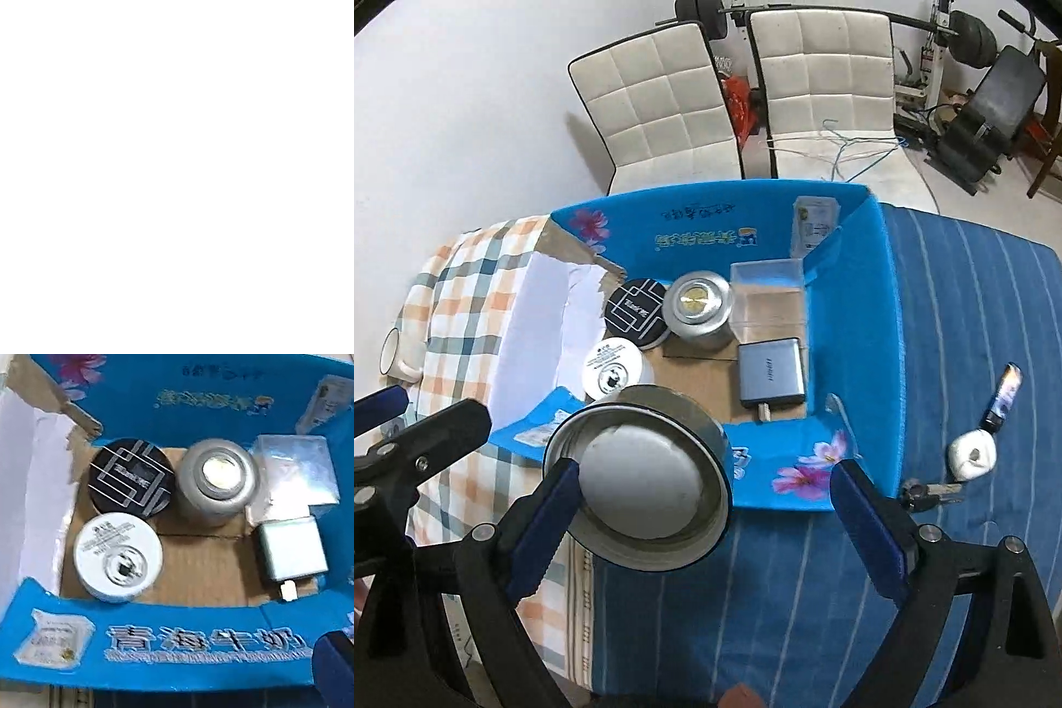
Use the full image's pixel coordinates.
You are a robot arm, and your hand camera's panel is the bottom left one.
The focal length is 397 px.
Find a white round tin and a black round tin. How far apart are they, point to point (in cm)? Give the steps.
White round tin: at (118, 555), depth: about 31.2 cm
Black round tin: at (130, 483), depth: about 34.3 cm
Difference in the image plane: about 6.1 cm
Depth difference = 34.3 - 31.2 = 3.1 cm
Distance = sqrt(difference in the image plane^2 + depth difference^2) = sqrt(6.1^2 + 3.1^2) = 6.8 cm
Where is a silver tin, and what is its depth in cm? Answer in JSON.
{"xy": [217, 483], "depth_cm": 32.6}
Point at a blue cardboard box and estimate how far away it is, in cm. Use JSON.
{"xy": [197, 651], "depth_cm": 26.9}
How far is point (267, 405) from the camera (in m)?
0.349
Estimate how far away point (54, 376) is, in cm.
32.0
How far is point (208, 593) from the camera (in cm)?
35.2
